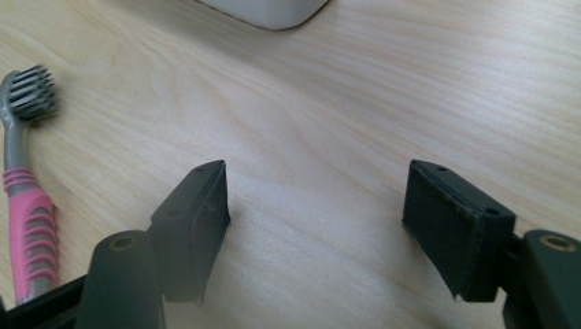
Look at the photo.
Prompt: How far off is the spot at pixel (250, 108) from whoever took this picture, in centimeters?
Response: Approximately 13.4 centimeters

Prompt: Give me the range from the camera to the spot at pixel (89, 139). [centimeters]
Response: Approximately 12.7 centimeters

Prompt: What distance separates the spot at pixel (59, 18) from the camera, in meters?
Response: Approximately 0.171 meters

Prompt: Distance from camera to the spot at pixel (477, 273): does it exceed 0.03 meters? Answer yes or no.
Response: Yes

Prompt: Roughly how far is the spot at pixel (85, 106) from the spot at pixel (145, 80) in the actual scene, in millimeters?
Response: Approximately 29 millimeters

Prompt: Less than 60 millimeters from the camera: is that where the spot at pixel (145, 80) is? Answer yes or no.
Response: No

